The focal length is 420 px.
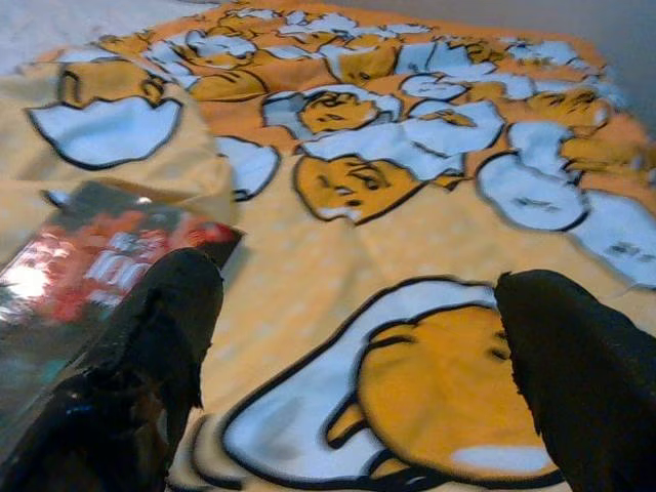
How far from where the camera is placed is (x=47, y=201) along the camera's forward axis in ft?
1.038

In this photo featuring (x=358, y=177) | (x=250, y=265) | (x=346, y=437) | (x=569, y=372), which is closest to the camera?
(x=569, y=372)

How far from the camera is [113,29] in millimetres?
930

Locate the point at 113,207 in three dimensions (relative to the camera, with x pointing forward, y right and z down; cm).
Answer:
(31.5, -16.3, -2.7)

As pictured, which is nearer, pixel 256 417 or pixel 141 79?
pixel 256 417

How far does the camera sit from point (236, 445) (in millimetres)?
209

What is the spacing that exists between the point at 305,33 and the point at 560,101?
1.732 feet

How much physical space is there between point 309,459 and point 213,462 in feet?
0.154

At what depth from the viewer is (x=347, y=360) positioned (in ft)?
0.797

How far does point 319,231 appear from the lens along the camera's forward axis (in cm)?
34.3

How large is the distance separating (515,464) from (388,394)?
0.069 m

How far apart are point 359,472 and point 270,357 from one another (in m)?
0.078

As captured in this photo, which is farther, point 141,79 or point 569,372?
point 141,79

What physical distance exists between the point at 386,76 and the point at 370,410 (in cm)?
59.6

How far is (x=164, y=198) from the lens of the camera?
1.079 feet

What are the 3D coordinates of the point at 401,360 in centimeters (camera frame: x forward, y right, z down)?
(24.5, 4.3, 6.9)

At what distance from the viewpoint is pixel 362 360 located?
24.3cm

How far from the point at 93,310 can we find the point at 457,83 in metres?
0.617

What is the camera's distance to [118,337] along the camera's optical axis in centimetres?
6.4

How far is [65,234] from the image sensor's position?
296 mm

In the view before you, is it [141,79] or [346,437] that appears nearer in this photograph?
[346,437]

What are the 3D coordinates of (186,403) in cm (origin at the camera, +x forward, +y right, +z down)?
(7.7, -2.6, 3.0)

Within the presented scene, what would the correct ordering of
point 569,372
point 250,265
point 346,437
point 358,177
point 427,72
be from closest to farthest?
point 569,372 < point 346,437 < point 250,265 < point 358,177 < point 427,72
